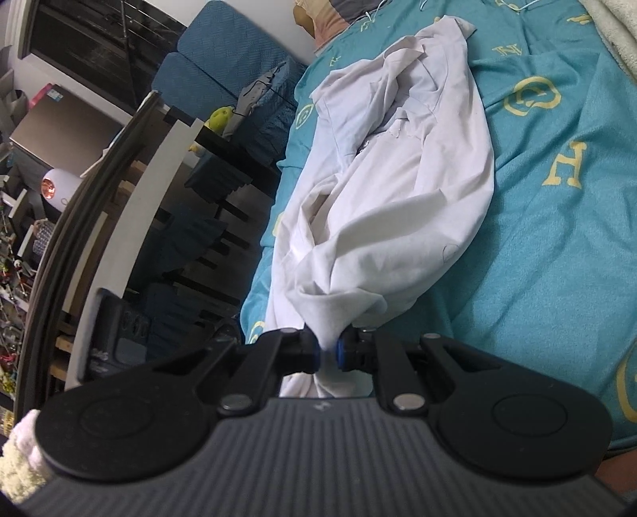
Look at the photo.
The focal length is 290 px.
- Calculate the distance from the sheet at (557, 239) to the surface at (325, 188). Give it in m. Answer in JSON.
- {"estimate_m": 0.285}
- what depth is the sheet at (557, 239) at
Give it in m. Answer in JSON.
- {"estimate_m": 0.173}
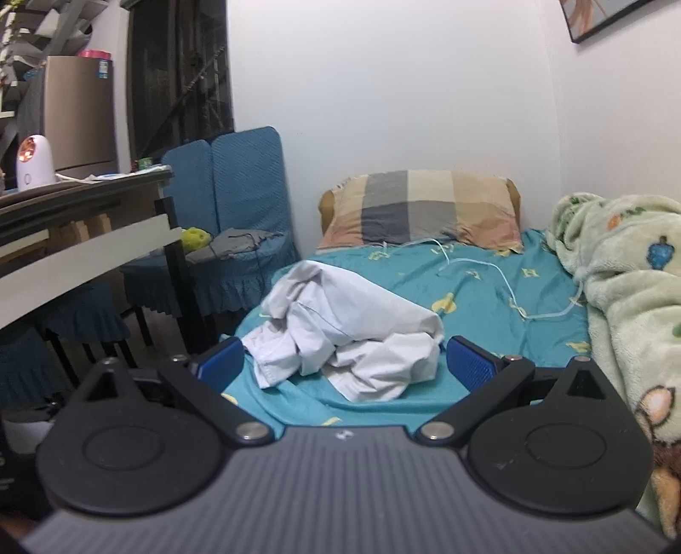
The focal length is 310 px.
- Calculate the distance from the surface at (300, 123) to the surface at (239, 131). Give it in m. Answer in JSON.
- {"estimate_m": 0.308}
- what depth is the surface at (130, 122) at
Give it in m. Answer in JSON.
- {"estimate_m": 1.641}
